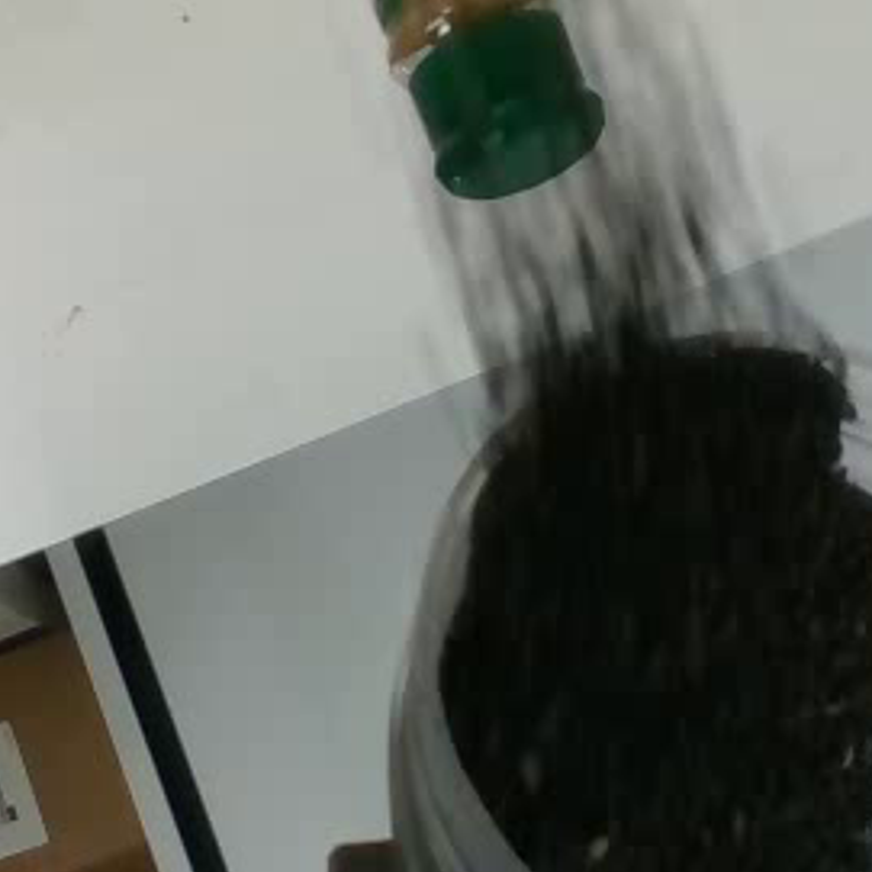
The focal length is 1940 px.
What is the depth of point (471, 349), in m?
0.87
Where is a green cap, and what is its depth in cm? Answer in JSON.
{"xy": [506, 104], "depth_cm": 38.0}
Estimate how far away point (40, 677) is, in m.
1.46
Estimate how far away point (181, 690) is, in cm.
113.8
